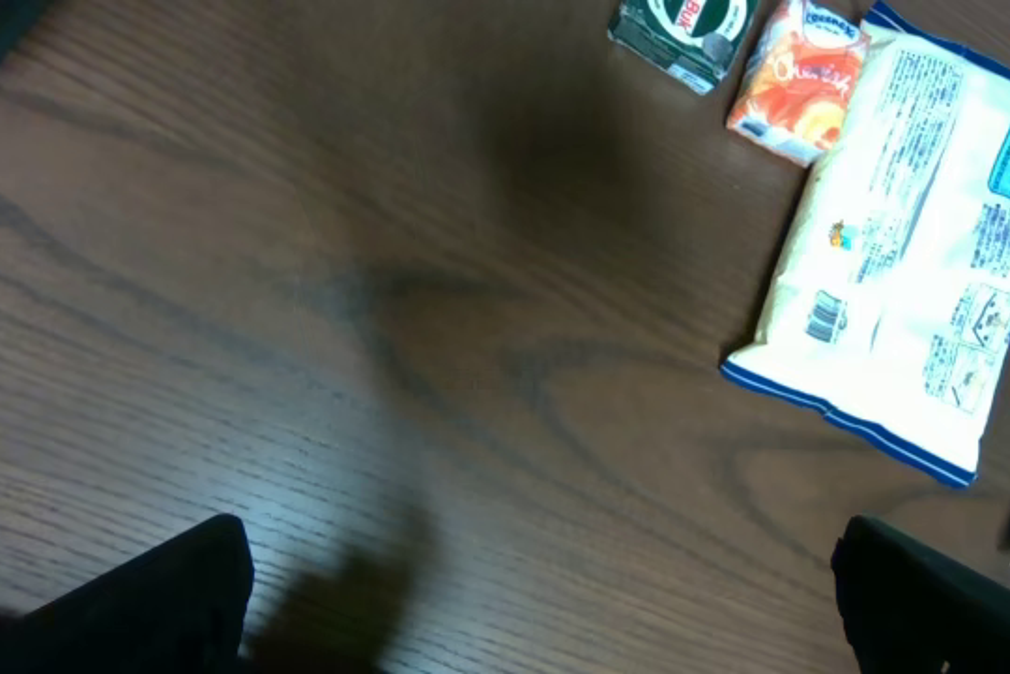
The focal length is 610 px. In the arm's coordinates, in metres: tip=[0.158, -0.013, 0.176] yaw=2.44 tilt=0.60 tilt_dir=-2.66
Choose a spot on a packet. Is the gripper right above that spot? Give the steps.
Packet: pixel (805, 64)
Where the gripper would land: (431, 447)
Gap right in the picture: about 0.177 m
Gap up in the picture: about 0.192 m
Picture right, in the arm's axes = (cos(yaw), sin(yaw)) = (cos(2.44), sin(2.44)) = (-0.764, 0.645)
Picture up, in the arm's axes = (-sin(yaw), cos(yaw)) = (-0.645, -0.764)
Move = gap right * picture right + gap up * picture up = 0.177 * (-0.764, 0.645) + 0.192 * (-0.645, -0.764) = (-0.259, -0.033) m
New position = tip + move = (0.158, -0.013) + (-0.259, -0.033) = (-0.101, -0.046) m
Length of the move = sqrt((-0.259)^2 + (-0.033)^2) = 0.261 m
Lined up (within 0.02 m)? 0.261 >= 0.02, so no
